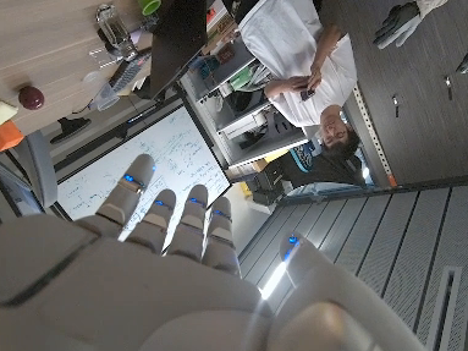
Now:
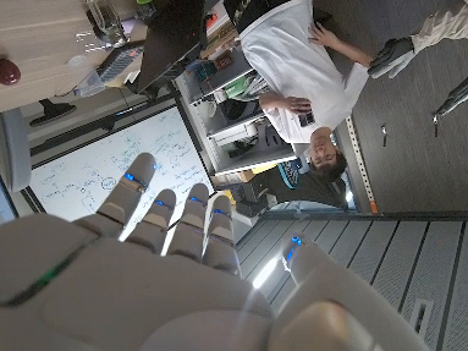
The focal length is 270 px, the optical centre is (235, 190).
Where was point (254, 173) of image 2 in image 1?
[267, 161]
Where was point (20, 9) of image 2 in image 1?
[41, 39]
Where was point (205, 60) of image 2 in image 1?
[208, 56]
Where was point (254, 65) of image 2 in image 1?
[256, 53]
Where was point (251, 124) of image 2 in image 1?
[259, 113]
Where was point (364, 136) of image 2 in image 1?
[375, 109]
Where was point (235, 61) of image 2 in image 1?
[236, 53]
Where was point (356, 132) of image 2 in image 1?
[366, 107]
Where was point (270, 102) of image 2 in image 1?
[275, 88]
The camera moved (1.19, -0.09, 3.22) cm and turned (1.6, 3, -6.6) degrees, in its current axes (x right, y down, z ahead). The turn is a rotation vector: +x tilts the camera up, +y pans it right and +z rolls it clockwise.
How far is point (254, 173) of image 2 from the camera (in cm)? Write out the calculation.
In image 1: (267, 161)
Lens distortion: small
Without the rotation = (267, 161) rotated by (-1.6, -3, 6.6) degrees = (255, 172)
Shift in x = 255 − 254 = 1 px, too small to triangulate
Depth by eye ≈ 240.6 cm
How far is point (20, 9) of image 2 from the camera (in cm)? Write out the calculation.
In image 1: (41, 39)
Lens distortion: small, but non-square pixels can throw off triangulation
Depth by eye ≈ 48.4 cm
